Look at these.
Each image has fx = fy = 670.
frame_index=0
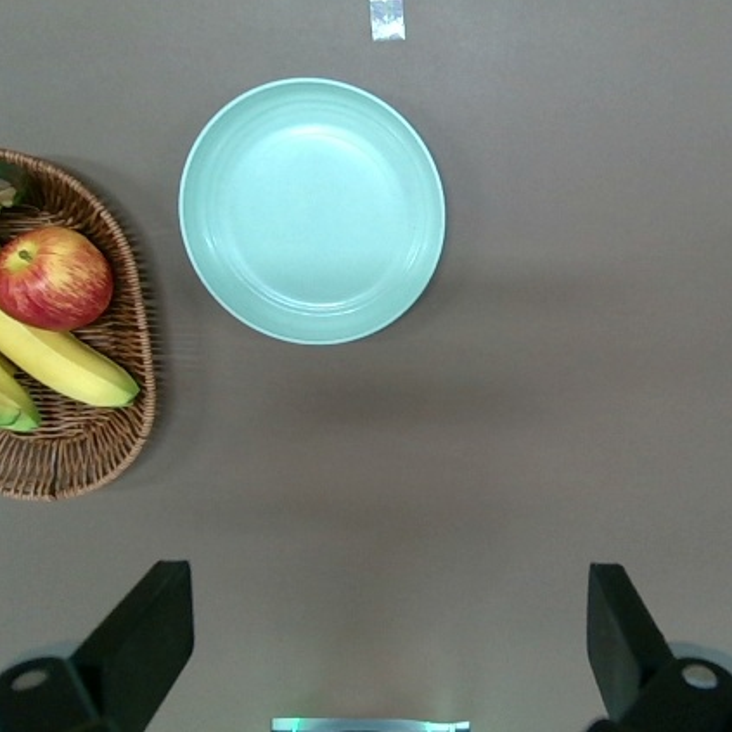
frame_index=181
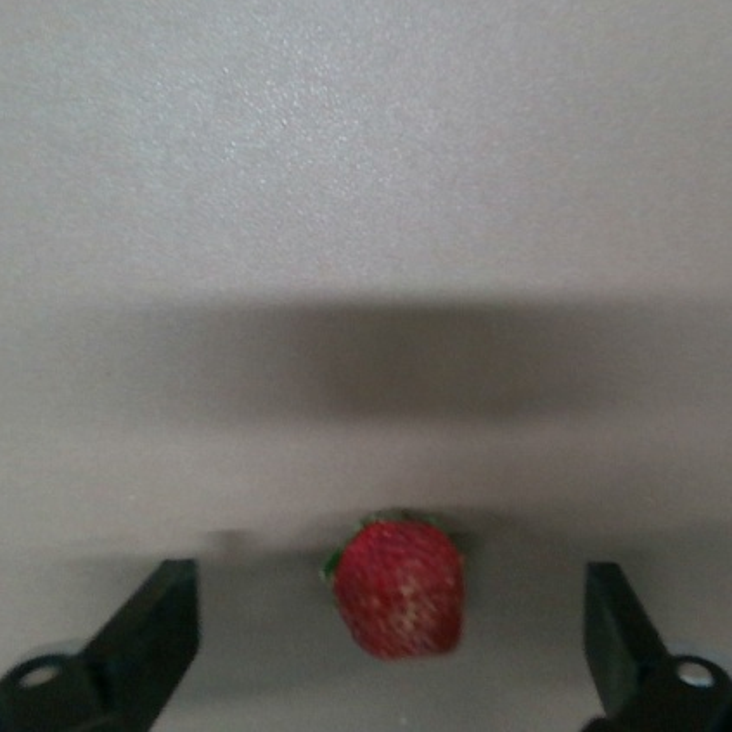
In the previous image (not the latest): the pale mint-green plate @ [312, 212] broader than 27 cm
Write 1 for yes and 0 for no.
0
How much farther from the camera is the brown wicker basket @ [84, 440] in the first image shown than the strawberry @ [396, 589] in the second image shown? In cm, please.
40.8
